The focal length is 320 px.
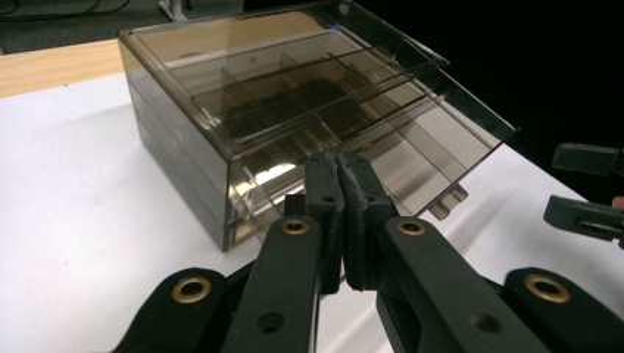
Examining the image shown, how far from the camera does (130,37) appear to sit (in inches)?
8.07

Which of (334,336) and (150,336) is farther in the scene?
(334,336)

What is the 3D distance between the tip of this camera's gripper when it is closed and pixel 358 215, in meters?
0.028

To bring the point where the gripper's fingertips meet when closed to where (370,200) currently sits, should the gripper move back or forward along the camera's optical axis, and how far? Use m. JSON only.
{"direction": "back", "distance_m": 0.026}

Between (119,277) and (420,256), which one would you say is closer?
(420,256)

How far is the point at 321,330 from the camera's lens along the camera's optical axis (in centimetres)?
21.7

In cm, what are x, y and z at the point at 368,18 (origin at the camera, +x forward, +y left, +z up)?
(31.2, -5.5, 15.6)

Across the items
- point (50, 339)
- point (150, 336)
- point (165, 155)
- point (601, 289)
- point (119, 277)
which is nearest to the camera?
point (150, 336)

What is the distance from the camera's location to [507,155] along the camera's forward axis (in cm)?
40.3

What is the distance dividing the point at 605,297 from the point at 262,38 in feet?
1.310

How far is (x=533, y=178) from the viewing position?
0.385m

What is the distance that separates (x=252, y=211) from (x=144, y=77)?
113 mm

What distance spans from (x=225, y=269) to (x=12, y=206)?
15.6 centimetres

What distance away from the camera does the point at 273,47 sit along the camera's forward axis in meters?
0.312

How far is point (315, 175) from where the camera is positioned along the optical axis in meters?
0.098

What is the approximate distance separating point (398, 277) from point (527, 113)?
2.962ft

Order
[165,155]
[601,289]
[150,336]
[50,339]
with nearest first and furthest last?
[150,336] → [50,339] → [165,155] → [601,289]

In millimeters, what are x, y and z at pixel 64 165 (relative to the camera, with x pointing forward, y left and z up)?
(251, 197, 9)

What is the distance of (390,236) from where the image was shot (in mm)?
72

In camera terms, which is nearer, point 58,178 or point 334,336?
point 334,336

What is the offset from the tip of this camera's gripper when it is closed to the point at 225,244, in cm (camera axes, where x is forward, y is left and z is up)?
(11.3, 7.0, -4.6)

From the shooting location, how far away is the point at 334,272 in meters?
0.085

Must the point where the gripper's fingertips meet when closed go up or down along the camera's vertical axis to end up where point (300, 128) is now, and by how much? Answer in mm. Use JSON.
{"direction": "up", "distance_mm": 30}

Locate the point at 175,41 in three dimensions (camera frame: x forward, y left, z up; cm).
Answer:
(23.4, 10.0, 9.9)

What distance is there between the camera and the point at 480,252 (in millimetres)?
294

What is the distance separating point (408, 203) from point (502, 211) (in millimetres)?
112

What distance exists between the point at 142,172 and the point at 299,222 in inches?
9.15
